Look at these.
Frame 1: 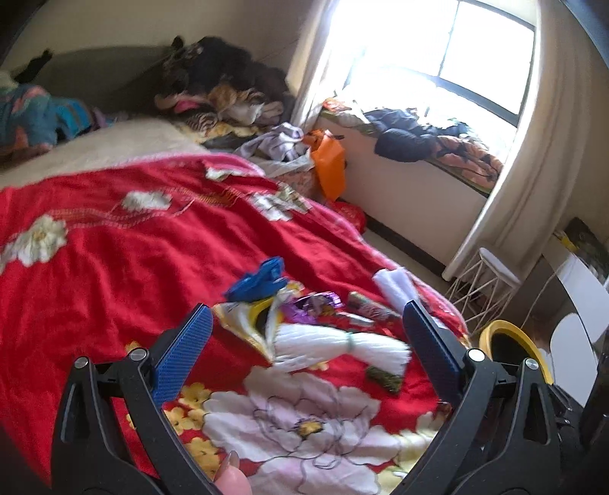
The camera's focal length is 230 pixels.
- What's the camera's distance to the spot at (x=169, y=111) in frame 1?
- 1.231 m
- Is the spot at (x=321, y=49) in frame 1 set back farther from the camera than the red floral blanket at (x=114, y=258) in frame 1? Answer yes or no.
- yes
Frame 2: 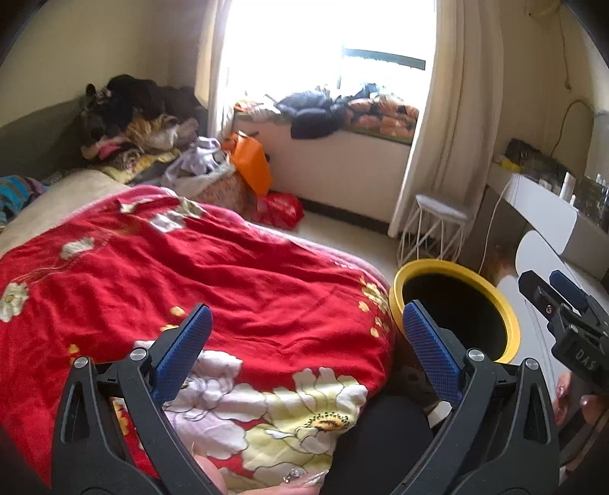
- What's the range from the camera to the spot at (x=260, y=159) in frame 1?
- 1.347 m
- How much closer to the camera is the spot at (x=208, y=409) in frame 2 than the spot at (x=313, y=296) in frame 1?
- 0.090 m
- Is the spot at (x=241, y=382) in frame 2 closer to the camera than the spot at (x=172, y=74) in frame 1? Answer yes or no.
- yes
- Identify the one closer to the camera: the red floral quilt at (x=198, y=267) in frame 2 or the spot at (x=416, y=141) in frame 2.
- the red floral quilt at (x=198, y=267) in frame 2
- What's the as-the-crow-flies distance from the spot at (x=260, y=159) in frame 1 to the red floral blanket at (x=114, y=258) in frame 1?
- 1.233 m
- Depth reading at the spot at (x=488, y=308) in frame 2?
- 0.353 m
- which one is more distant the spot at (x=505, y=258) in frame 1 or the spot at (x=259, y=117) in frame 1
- the spot at (x=259, y=117) in frame 1
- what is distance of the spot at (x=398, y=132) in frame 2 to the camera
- 1.241 m
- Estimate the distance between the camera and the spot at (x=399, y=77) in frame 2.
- 1.571 m
